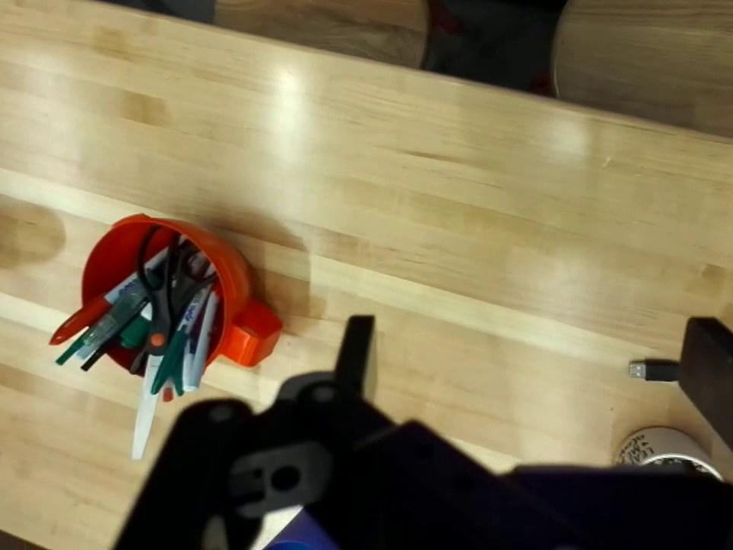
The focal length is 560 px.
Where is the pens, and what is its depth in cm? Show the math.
Location: (201, 341)
Edge pixels: (188, 391), (217, 293)
Apparent size = √((217 − 188)² + (391 − 293)²) = 102 px
Real size ≈ 8.6 cm
Distance = focal length × real size ÷ apparent size = 560 × 8.6 ÷ 102 = 47.2 cm
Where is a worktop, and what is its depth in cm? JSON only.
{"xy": [473, 229], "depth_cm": 47.9}
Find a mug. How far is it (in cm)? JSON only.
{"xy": [234, 266], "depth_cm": 47.2}
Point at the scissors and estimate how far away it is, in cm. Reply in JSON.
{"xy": [157, 338], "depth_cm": 45.9}
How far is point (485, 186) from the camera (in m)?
0.472
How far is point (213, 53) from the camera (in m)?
0.502
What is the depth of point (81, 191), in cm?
54.8
